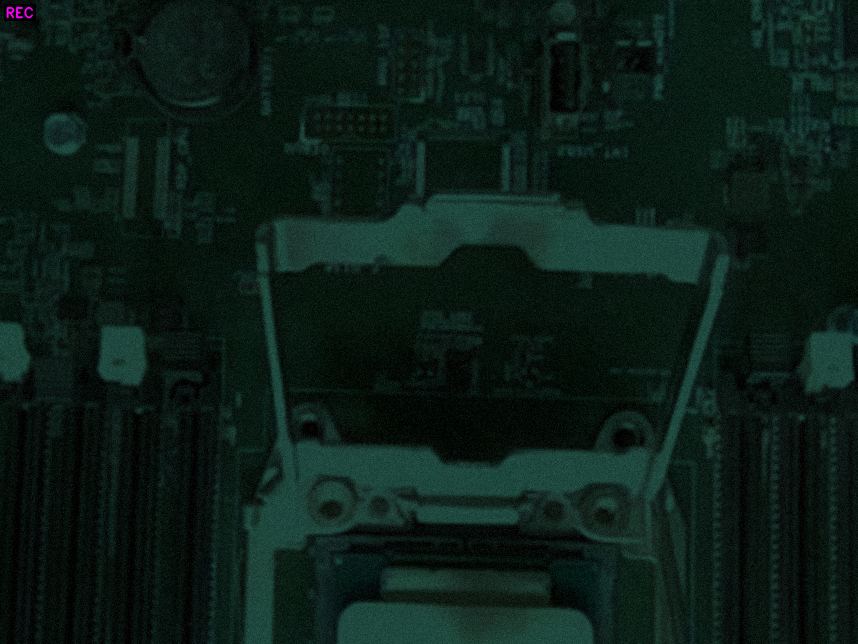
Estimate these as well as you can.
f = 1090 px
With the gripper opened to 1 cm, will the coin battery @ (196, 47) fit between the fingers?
no
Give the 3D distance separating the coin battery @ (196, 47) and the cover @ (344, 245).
7.0 cm
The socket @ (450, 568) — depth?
18.4 cm
